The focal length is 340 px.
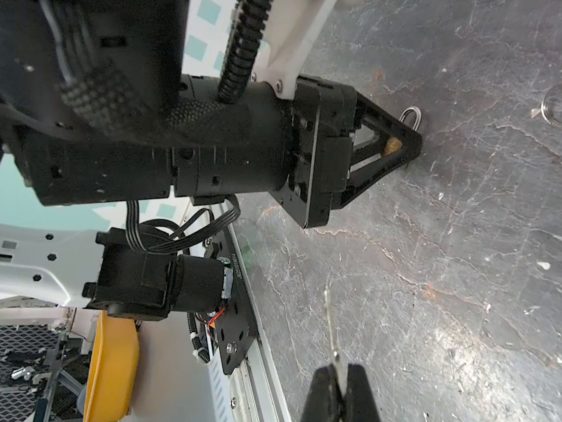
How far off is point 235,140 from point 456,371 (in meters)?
0.16

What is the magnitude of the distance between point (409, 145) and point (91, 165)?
0.18m

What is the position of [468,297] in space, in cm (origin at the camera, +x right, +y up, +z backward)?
(10.4, -4.5, -17.1)

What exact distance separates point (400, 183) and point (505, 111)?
0.267 ft

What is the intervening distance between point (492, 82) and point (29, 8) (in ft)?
0.69

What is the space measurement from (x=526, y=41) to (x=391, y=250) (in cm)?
14.6

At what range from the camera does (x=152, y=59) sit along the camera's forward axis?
4.05 inches

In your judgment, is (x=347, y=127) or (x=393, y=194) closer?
(x=347, y=127)

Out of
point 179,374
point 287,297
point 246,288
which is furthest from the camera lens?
point 179,374

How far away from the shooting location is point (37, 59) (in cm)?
9.4

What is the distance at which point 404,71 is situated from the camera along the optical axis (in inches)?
9.93

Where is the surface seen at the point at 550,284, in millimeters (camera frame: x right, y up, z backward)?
(125, -32, -137)

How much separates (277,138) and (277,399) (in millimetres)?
240

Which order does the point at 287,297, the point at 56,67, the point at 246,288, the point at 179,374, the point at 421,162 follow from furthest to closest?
the point at 179,374 → the point at 246,288 → the point at 287,297 → the point at 421,162 → the point at 56,67

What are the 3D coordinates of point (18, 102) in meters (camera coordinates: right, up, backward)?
(-0.071, 0.029, -0.108)

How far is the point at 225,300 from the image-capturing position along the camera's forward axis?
0.43 metres

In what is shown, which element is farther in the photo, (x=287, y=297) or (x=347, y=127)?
(x=287, y=297)

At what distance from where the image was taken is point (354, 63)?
316mm

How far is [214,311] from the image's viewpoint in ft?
1.43

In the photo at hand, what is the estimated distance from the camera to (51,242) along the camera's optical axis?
1.145 feet

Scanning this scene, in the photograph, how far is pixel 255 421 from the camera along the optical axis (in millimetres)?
338

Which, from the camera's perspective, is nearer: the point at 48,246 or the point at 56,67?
the point at 56,67

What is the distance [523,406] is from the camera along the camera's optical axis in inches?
5.47
